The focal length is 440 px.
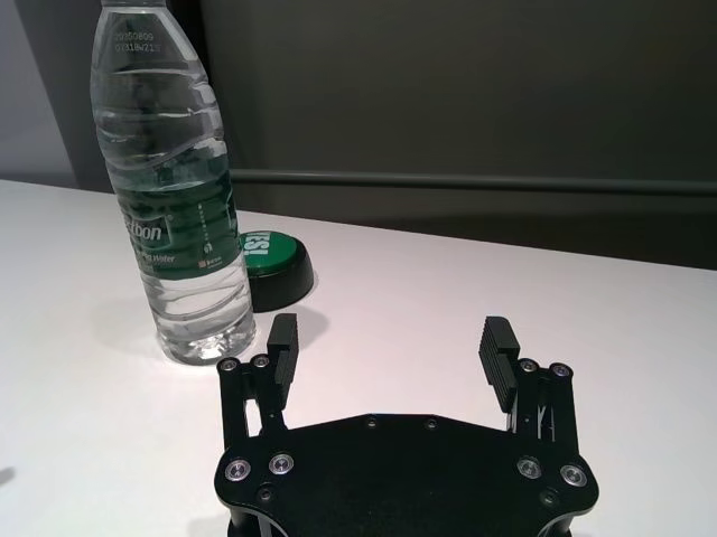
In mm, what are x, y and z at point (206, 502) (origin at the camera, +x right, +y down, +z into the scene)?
(-71, 105, 201)

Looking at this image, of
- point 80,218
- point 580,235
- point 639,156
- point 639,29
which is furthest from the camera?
point 580,235

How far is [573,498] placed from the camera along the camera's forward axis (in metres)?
0.09

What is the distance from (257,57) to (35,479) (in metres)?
0.76

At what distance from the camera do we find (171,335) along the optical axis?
10.60 inches

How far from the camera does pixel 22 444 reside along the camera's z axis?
0.753 ft

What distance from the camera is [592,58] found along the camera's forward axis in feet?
2.32

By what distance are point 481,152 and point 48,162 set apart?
68.0 cm

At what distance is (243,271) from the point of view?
0.28 metres

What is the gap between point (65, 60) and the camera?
0.55 metres

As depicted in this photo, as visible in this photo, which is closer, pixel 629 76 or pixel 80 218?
pixel 80 218

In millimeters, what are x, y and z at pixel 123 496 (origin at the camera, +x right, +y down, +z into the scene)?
(-111, 104, 204)

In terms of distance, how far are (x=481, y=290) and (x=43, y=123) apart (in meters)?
0.56

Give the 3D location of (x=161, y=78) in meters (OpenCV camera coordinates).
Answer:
(-0.092, -0.090, 0.201)

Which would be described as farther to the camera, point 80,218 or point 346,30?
point 346,30

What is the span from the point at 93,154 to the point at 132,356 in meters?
0.45

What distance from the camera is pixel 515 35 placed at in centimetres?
70.8

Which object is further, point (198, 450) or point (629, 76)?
point (629, 76)

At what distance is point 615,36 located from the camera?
68.5 cm

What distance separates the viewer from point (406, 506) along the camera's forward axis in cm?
9.3

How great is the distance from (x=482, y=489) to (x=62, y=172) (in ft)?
2.16

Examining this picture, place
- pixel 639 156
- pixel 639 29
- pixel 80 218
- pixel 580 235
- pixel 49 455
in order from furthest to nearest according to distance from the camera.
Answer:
pixel 580 235 → pixel 639 156 → pixel 639 29 → pixel 80 218 → pixel 49 455

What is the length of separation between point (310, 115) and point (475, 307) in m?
0.62
